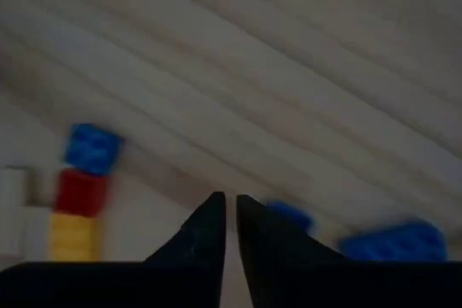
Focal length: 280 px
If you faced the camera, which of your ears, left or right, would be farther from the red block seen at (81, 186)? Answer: Left
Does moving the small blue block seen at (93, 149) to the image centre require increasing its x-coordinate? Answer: Yes
